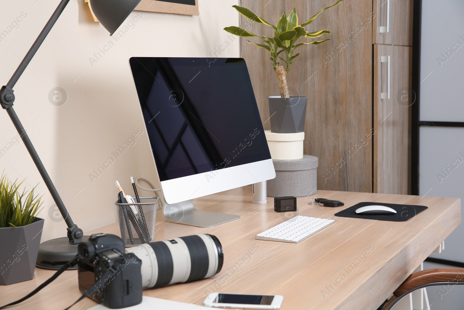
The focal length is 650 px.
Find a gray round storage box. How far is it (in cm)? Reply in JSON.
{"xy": [294, 177], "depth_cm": 223.1}
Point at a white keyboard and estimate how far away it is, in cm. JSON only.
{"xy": [294, 229], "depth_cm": 180.2}
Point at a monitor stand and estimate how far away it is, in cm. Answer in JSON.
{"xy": [194, 215], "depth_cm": 198.5}
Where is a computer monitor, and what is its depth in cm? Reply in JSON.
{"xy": [201, 131], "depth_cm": 192.9}
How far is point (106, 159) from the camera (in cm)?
197.1
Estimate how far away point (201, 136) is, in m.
1.92
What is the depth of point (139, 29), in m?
2.06
